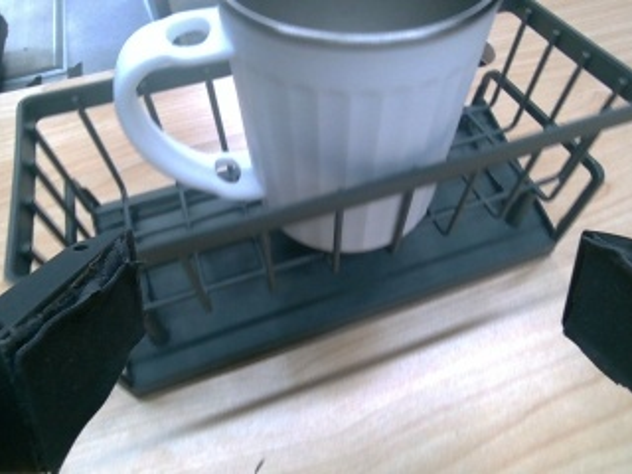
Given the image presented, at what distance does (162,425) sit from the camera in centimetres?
19.1

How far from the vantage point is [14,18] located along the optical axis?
1720mm

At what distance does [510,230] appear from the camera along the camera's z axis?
23.2cm

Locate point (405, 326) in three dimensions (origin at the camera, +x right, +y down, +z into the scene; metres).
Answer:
(0.045, 0.045, 0.217)

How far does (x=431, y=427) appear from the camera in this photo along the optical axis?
0.621 ft

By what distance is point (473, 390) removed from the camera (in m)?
0.198

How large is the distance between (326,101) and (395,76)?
20 millimetres

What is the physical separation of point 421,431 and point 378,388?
26mm

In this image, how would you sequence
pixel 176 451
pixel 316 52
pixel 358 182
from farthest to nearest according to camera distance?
pixel 176 451, pixel 358 182, pixel 316 52

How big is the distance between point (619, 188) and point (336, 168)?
8.80 inches

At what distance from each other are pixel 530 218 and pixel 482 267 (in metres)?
0.044

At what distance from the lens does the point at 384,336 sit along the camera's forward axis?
0.214 metres

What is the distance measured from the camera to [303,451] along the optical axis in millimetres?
185

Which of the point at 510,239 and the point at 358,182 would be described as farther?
the point at 510,239

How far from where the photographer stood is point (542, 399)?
0.643 feet

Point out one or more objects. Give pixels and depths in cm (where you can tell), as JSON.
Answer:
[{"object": "white metal-lined mug", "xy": [354, 109], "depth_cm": 12.2}, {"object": "dark wire basket", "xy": [364, 287]}]

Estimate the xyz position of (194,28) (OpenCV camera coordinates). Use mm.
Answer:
(-40, -68, 139)
